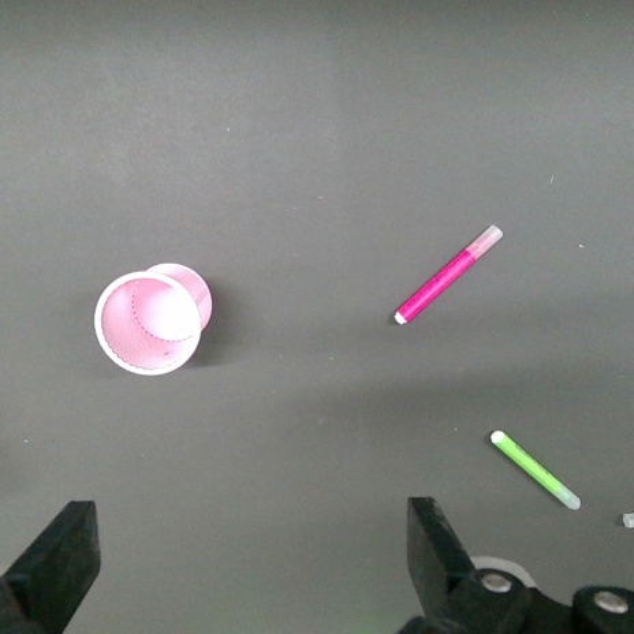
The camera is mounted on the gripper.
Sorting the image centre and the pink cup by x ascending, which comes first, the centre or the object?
the object
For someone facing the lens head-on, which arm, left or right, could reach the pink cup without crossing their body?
right
